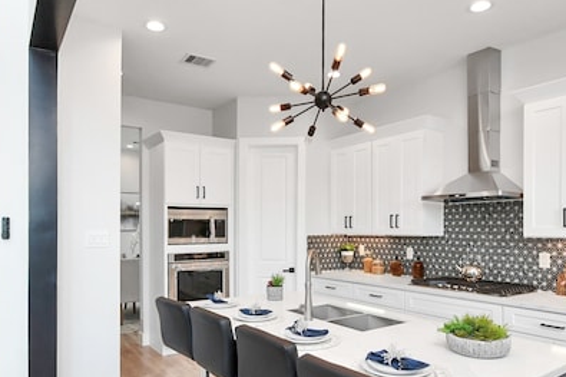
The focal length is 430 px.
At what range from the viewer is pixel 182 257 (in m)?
4.82

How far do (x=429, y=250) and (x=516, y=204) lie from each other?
1.01 m

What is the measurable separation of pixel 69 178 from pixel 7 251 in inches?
25.1

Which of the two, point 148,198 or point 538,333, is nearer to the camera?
point 538,333

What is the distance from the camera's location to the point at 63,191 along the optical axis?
312 cm

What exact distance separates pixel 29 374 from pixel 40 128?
1.60 meters

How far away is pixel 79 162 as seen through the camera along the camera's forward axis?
3196 mm

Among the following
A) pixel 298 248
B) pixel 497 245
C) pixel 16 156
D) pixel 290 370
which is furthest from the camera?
pixel 298 248

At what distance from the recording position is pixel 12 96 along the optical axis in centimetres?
294

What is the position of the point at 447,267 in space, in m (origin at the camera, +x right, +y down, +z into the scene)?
(1.64, 0.79, 4.26)

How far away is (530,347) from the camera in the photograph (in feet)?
6.12

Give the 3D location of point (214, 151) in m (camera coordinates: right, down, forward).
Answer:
(-0.79, -0.41, 5.08)

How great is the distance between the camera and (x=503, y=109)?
3.90 meters

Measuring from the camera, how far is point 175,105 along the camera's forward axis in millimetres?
5687

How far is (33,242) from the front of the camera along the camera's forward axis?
280 cm

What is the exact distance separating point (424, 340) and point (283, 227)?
3216 mm

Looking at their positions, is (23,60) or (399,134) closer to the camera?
(23,60)

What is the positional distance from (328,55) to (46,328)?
3.19 m

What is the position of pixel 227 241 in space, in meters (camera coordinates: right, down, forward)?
(-0.66, 0.64, 5.08)

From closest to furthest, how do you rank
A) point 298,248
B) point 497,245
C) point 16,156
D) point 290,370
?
point 290,370 < point 16,156 < point 497,245 < point 298,248

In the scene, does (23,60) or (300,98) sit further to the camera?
(300,98)

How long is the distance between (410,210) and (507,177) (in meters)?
0.92

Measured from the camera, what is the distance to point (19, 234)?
2884mm
